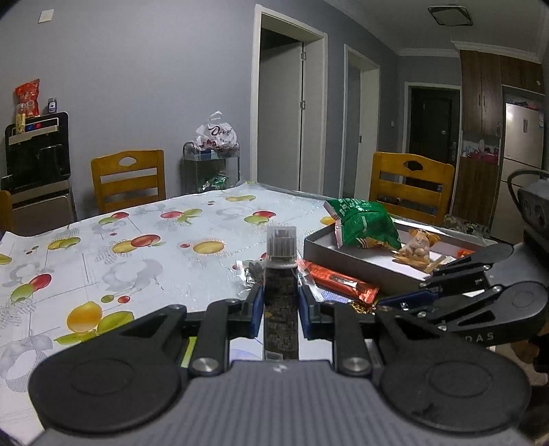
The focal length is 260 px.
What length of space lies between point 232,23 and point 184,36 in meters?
0.417

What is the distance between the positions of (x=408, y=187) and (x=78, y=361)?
1.313m

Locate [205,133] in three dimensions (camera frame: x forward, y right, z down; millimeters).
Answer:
(1415, -439, -571)

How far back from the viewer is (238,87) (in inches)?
65.62

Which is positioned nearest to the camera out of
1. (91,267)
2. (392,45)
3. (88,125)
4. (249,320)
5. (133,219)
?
(249,320)

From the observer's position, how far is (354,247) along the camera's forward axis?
43.2 cm

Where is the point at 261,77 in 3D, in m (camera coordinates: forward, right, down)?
(2.643, -0.206, -1.798)

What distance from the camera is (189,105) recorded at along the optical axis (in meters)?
1.451

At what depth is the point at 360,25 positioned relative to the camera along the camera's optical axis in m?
2.371

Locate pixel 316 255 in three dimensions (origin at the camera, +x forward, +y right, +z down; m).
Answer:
(0.365, 0.054, 0.038)

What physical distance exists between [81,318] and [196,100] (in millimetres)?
1601

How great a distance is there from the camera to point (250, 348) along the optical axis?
0.227 m

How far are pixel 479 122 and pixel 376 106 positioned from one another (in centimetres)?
154.6

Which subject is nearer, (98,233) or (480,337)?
(480,337)

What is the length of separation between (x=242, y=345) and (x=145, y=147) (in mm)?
1481

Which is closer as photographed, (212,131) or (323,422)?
(323,422)

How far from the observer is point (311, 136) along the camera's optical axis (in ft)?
8.320

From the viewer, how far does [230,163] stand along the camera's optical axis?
1.630 metres

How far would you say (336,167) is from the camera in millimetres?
2773

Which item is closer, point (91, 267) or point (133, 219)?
point (91, 267)

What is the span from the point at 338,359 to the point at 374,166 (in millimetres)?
1289

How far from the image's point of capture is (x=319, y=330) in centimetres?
9.7

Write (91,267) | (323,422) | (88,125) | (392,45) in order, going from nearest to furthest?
(323,422) < (91,267) < (88,125) < (392,45)
